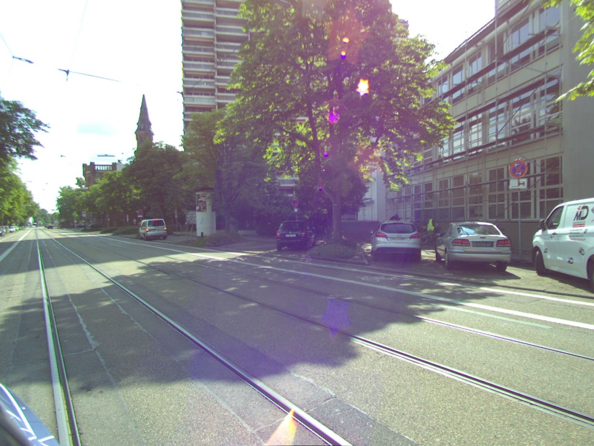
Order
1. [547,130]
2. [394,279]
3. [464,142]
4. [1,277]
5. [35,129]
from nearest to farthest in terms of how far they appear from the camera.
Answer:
[394,279]
[1,277]
[547,130]
[464,142]
[35,129]

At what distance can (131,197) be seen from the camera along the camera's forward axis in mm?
65382

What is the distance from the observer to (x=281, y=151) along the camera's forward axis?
2066 centimetres

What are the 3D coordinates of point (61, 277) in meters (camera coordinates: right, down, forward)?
(-6.51, 1.47, 10.50)

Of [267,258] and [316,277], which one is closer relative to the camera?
[316,277]

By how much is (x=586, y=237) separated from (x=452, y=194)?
17.4m

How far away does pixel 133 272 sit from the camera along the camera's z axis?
1105 centimetres

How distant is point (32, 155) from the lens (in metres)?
28.5

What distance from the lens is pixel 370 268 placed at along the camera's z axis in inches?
459

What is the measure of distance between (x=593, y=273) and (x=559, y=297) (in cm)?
131

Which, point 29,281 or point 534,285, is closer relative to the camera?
point 534,285

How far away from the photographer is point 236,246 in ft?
78.5

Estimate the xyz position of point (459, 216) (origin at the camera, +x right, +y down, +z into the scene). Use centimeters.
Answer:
(928, -34, 2077)

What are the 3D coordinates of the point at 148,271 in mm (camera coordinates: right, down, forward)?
(-4371, 1401, 11108)

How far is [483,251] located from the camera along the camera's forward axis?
1001 centimetres

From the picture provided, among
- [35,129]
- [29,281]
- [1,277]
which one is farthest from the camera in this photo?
[35,129]

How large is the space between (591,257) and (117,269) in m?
12.5

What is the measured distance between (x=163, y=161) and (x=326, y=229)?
23.2 meters

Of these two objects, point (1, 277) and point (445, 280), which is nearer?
point (445, 280)

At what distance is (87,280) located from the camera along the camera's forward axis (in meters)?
9.76

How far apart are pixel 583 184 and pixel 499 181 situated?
364 centimetres

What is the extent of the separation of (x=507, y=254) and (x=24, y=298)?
37.2ft

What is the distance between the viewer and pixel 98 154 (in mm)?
41072
